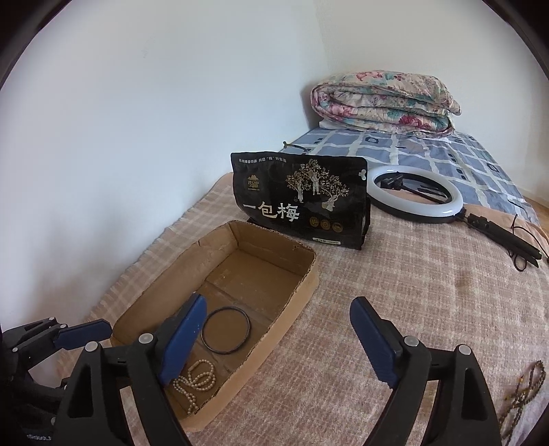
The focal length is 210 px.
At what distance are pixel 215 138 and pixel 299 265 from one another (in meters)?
0.457

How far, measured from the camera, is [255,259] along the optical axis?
0.328m

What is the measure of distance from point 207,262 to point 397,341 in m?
0.291

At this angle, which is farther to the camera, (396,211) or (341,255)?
(396,211)

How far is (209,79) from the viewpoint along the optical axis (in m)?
0.445

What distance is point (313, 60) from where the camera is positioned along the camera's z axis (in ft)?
2.874

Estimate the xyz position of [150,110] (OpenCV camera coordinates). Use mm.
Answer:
(-280, -284, 345)

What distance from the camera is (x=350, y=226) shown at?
28.5 centimetres

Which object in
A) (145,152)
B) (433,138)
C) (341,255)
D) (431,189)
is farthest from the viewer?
(433,138)

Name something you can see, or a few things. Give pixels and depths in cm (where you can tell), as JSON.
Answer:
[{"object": "brown bead string", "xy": [527, 391]}, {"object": "ring light", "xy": [415, 196]}, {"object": "black snack bag", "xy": [302, 202], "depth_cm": 32.1}, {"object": "pearl necklace", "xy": [196, 379]}, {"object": "open cardboard box", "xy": [302, 285], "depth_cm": 21.1}, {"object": "dark bangle", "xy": [225, 329]}]

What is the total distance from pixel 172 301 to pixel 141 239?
228 mm

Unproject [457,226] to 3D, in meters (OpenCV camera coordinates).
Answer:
(0.346, -0.023, 0.293)

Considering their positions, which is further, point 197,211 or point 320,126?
point 320,126

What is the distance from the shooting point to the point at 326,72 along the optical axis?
104.8 centimetres

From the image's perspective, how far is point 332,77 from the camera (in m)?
0.746

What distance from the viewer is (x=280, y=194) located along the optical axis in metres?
0.331

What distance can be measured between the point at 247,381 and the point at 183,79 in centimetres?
62.0

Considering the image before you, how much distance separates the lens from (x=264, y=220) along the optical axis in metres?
0.373
